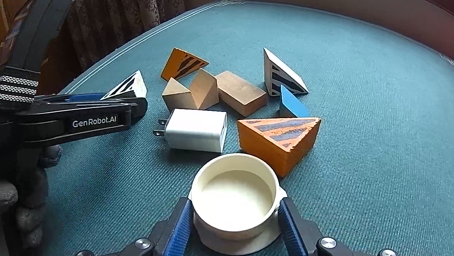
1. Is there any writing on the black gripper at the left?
Yes, the black gripper at the left has writing on it.
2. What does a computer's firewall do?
Filters network traffic
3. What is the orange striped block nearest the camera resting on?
It is resting on the blue-green surface.
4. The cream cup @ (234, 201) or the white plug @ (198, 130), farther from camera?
the white plug
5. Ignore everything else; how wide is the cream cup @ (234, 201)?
around 4.9 cm
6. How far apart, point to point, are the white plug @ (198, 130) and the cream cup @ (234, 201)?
around 5.8 cm
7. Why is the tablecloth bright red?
The table surface isn't red; it's a teal or blue-green colour.
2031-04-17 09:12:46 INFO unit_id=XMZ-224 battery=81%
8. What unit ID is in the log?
The unit ID in the log is XMZ-224.
